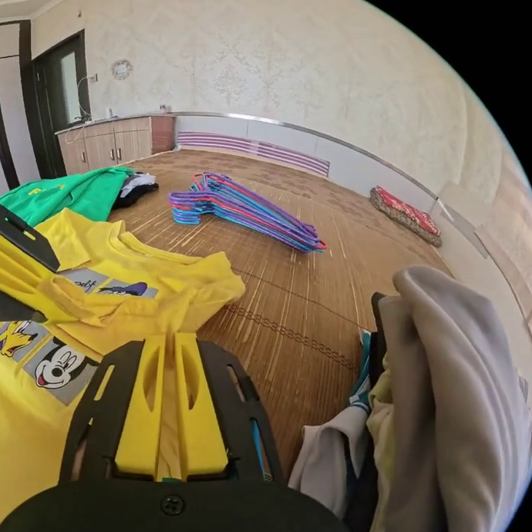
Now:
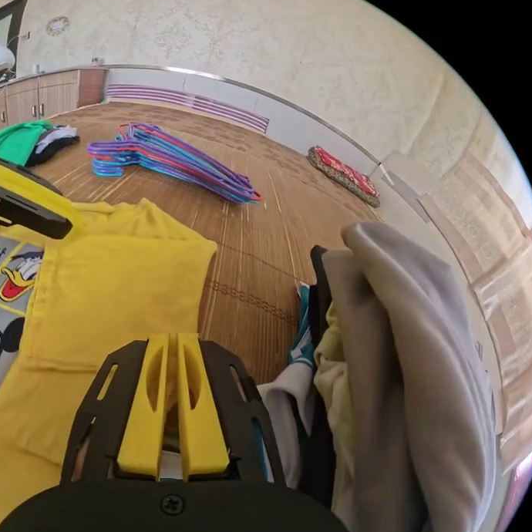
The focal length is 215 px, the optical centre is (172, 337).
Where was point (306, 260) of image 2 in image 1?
[369, 307]
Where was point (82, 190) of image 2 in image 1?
[164, 236]
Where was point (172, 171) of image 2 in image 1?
[244, 221]
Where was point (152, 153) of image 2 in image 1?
[225, 204]
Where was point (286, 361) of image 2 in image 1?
[344, 405]
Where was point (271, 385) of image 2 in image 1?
[326, 425]
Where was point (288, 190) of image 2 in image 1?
[353, 235]
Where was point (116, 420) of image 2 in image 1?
on the gripper
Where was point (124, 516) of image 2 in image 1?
on the gripper
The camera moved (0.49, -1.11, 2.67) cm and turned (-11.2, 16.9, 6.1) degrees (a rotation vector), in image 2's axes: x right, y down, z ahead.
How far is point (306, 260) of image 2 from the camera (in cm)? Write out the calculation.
Match in image 1: (369, 307)
Lens distortion: too large to triangulate
Depth ≈ 35.1 cm
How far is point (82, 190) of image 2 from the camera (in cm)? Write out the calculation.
Match in image 1: (164, 236)
Lens distortion: too large to triangulate
Depth ≈ 30.6 cm
